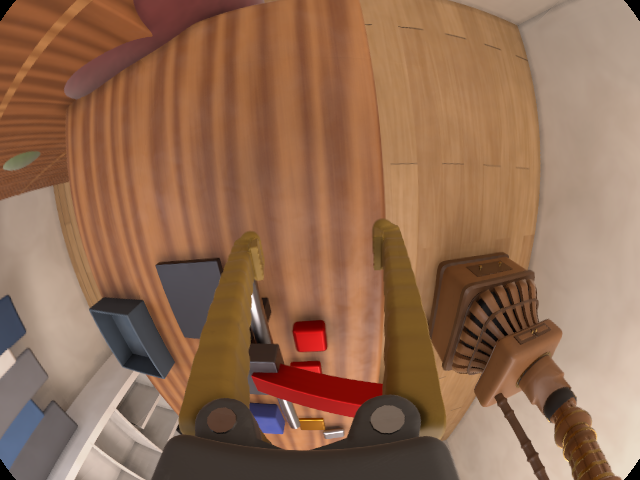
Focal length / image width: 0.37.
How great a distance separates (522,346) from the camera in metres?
0.575

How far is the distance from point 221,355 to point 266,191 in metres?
0.258

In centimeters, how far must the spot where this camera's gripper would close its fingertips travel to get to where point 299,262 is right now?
11.5

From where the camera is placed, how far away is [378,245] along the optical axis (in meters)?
0.193

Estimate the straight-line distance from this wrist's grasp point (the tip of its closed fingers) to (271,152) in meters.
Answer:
0.148

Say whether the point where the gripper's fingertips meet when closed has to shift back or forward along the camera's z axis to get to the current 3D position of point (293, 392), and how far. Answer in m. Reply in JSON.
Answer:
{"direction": "back", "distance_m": 0.051}

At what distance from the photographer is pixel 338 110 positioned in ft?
0.897

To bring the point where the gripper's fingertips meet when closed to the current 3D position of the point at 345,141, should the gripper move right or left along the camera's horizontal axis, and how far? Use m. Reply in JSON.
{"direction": "right", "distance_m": 0.036}

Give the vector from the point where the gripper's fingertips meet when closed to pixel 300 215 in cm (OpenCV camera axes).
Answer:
(-2.4, -3.8, 8.5)

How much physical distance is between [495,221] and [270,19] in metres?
1.434

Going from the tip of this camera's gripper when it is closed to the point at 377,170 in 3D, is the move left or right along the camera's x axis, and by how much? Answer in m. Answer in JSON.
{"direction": "right", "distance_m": 0.080}

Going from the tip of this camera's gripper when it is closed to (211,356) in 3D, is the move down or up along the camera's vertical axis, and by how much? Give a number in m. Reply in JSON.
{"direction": "down", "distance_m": 0.041}

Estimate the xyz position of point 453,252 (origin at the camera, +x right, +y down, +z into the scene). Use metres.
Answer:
(0.753, 0.071, 1.171)

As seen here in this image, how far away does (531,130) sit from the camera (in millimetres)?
915

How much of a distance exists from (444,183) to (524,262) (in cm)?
93.1

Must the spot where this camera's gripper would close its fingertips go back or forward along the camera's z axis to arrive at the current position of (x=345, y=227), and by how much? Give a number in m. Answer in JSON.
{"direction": "forward", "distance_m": 0.090}

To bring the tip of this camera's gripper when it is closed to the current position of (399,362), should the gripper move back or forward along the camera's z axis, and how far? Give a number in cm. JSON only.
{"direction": "back", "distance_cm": 16.4}

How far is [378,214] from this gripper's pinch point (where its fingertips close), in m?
0.126

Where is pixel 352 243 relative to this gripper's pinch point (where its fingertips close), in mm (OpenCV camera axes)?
(49, 0, 98)

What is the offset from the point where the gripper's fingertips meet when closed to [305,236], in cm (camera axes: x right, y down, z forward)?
(-1.7, -1.0, 9.5)
